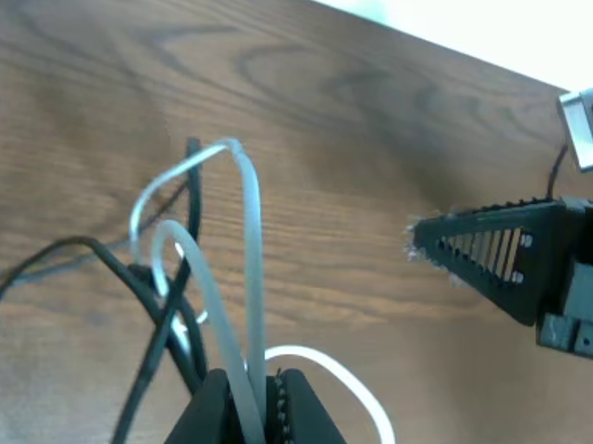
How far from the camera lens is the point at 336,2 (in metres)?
0.571

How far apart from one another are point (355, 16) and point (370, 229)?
256 millimetres

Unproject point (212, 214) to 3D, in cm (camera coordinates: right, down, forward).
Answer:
(-7.3, -0.7, 43.3)

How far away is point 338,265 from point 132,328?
20.8 cm

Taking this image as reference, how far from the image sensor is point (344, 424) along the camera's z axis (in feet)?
1.501

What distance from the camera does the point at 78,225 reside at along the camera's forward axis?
0.368 metres

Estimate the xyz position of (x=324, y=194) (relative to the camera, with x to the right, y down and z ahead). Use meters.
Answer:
(0.026, -0.028, 0.505)

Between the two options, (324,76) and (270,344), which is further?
(324,76)

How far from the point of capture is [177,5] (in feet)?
1.514

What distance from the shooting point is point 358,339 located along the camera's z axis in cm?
48.7

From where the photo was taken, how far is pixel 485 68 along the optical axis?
71.0 cm

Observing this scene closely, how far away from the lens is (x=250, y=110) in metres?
0.479

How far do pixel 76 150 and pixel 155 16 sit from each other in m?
0.153

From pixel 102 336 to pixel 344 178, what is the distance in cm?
28.3

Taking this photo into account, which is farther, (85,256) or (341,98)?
(341,98)

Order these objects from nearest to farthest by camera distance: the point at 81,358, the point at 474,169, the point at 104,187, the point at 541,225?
the point at 541,225 → the point at 81,358 → the point at 104,187 → the point at 474,169

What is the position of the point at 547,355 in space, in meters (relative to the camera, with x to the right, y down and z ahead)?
(0.304, 0.163, 0.637)

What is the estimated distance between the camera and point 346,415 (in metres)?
0.461

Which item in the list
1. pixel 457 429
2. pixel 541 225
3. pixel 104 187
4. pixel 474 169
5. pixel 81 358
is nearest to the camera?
pixel 541 225

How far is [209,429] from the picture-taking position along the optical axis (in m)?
0.069

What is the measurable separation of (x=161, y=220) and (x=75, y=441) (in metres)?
0.174

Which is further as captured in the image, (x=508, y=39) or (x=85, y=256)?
(x=508, y=39)

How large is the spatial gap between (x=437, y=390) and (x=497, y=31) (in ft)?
1.467
